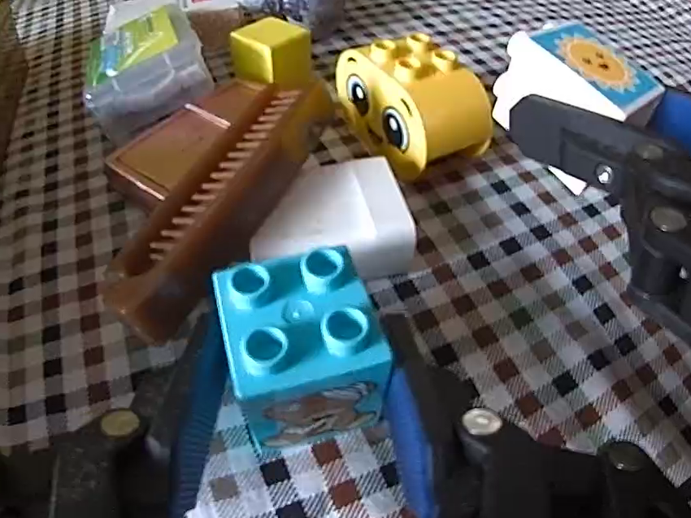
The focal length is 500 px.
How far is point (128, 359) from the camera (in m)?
0.133
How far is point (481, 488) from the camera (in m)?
0.063
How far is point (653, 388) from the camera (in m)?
0.113
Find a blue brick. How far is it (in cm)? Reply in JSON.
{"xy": [306, 346], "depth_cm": 9.5}
